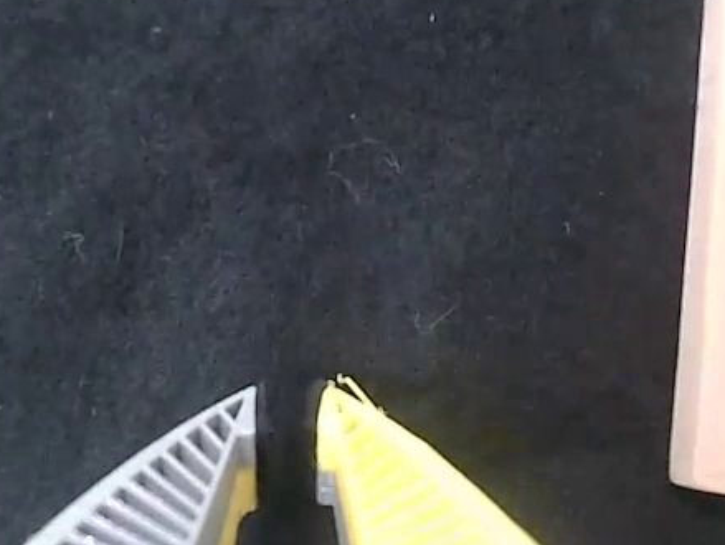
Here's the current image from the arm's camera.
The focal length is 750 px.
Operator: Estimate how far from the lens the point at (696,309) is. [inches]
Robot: 5.6
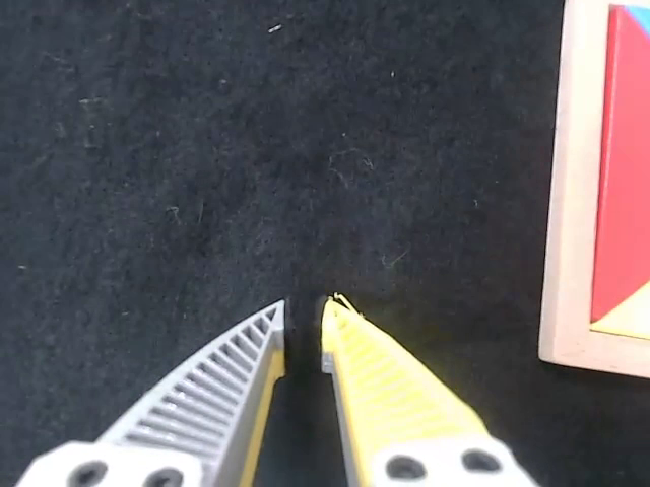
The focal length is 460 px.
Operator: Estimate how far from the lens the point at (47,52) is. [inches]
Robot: 5.8
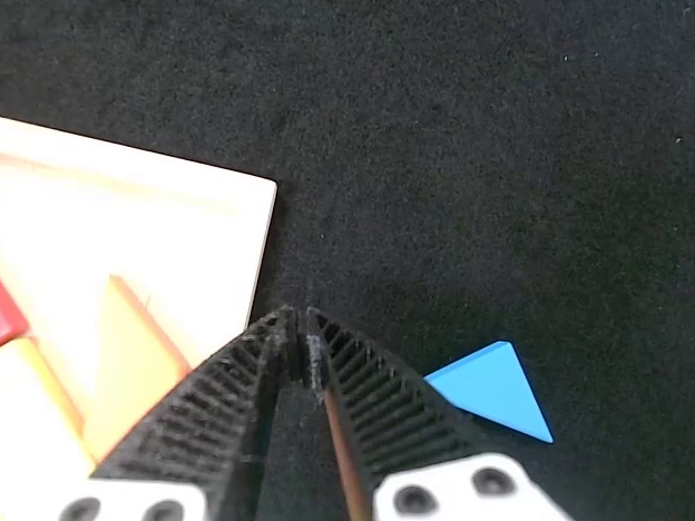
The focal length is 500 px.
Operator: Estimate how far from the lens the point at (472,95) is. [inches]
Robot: 6.7
